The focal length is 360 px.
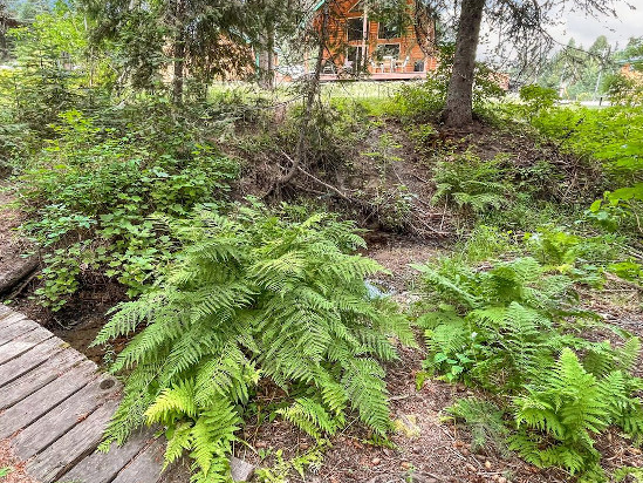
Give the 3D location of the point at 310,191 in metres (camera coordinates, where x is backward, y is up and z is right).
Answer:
(-6.10, 0.89, -0.22)

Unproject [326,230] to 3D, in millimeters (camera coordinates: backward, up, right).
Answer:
(-3443, 127, 20)

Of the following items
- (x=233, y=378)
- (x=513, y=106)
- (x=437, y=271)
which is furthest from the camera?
(x=513, y=106)

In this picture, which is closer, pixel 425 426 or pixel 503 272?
pixel 425 426

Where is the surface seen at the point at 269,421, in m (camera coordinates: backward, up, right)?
(-2.23, -1.06, -0.33)

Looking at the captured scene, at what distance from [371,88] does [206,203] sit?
890 cm

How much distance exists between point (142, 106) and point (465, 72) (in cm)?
658

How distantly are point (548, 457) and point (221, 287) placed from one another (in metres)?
1.88

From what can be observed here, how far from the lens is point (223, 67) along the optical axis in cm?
604

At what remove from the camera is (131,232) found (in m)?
3.60

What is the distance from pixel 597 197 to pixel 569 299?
4.48 metres

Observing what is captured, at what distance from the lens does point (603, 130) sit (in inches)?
206

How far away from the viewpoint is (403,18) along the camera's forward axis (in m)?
5.61

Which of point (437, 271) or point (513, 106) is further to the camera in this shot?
point (513, 106)

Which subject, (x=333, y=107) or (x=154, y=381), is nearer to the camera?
(x=154, y=381)

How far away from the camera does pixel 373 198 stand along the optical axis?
621 cm

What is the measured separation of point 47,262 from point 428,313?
3.88 meters

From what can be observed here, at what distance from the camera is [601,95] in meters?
8.55

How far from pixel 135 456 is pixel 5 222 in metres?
4.03

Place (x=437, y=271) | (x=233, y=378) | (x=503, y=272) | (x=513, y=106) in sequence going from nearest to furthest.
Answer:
(x=233, y=378)
(x=503, y=272)
(x=437, y=271)
(x=513, y=106)

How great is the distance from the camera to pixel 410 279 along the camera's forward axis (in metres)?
4.28

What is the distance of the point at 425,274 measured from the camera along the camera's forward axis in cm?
323

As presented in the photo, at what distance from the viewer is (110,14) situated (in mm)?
5095
